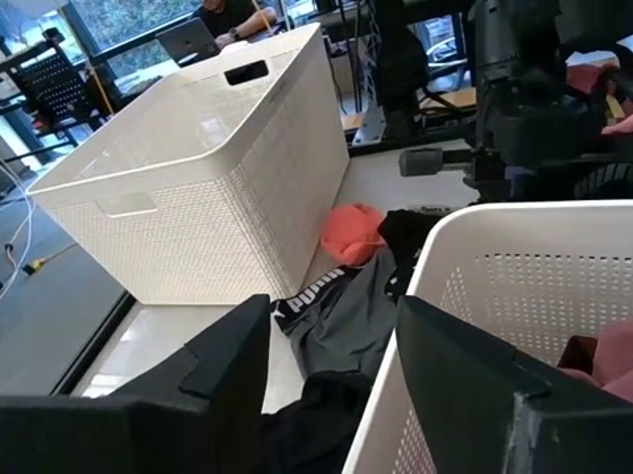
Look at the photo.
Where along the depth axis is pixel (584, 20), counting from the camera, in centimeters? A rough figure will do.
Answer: Around 25cm.
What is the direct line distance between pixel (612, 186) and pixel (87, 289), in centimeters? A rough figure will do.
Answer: Estimated: 263cm.
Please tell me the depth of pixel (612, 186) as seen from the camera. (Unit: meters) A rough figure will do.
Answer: Looks like 0.34m.
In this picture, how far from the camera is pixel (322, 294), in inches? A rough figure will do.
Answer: 19in, roughly.
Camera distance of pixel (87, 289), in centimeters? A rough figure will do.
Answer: Looks like 241cm.
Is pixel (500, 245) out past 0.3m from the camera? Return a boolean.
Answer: False
